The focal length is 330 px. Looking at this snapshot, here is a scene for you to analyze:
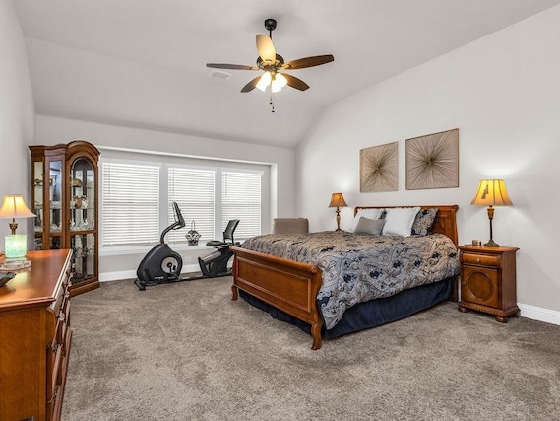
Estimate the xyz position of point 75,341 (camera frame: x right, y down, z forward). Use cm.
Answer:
(-175, 112, 284)

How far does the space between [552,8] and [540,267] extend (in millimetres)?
2610

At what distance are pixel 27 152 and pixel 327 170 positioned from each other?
4.52 m

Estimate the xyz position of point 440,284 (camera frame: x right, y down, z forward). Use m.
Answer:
(1.87, 0.86, 3.88)

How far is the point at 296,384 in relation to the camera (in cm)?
219

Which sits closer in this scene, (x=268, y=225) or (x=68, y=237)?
(x=68, y=237)

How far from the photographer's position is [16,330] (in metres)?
1.27

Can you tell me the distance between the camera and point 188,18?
342 centimetres

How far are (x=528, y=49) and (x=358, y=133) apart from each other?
2.43 metres

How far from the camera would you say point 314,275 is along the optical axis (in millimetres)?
2774

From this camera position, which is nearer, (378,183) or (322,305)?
(322,305)

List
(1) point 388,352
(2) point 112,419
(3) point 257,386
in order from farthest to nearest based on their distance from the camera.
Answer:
1. (1) point 388,352
2. (3) point 257,386
3. (2) point 112,419

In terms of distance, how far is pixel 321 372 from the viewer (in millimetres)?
2342

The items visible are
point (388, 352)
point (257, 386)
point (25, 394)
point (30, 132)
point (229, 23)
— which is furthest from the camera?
point (30, 132)

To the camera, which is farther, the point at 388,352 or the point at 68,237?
the point at 68,237

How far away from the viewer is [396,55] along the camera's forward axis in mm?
4295

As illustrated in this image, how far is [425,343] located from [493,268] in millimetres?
1223

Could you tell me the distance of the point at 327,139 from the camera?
6177 millimetres

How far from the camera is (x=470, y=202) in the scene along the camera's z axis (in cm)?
398

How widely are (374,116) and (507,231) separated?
8.26ft

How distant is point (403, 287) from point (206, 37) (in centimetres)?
346

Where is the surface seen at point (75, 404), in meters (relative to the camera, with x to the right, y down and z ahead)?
(-1.20, 1.13, 1.95)

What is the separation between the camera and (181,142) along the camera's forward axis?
577cm
